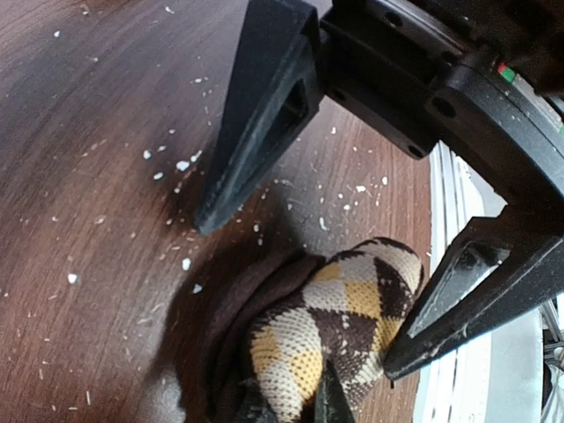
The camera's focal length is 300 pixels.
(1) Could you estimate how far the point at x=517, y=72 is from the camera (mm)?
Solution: 57 millimetres
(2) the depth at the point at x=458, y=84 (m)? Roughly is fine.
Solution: 0.06 metres
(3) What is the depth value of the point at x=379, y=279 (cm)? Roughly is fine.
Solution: 10 centimetres
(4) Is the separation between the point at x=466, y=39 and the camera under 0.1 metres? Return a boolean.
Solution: true
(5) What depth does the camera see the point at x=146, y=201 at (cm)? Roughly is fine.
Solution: 11 centimetres
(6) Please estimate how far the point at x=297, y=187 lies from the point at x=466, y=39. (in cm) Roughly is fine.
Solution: 11 centimetres
